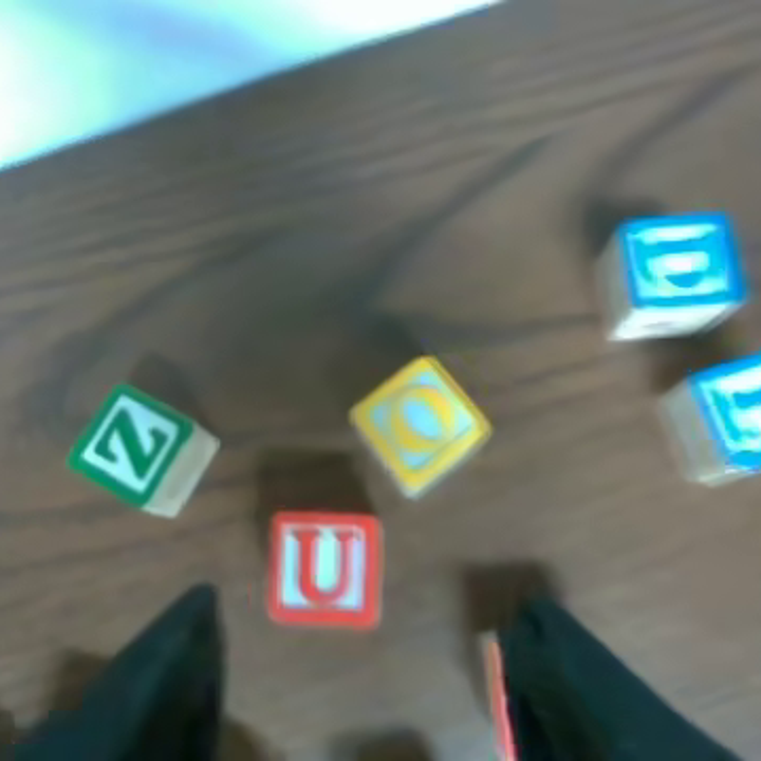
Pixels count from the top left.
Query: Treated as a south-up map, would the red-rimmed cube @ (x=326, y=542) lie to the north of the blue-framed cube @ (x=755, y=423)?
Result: yes
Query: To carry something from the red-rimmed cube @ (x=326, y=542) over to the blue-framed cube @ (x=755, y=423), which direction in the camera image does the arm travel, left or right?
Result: right
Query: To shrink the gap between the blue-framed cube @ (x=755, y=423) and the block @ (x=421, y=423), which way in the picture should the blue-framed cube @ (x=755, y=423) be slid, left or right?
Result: left
